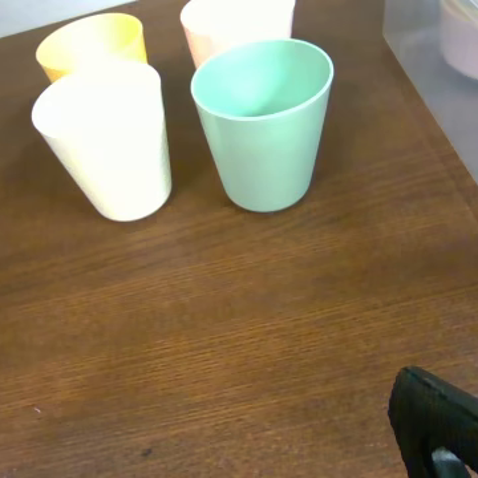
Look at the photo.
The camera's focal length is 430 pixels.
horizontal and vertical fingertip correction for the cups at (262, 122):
right: 36 millimetres, then up: 31 millimetres
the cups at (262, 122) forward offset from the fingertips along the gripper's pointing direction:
145 millimetres
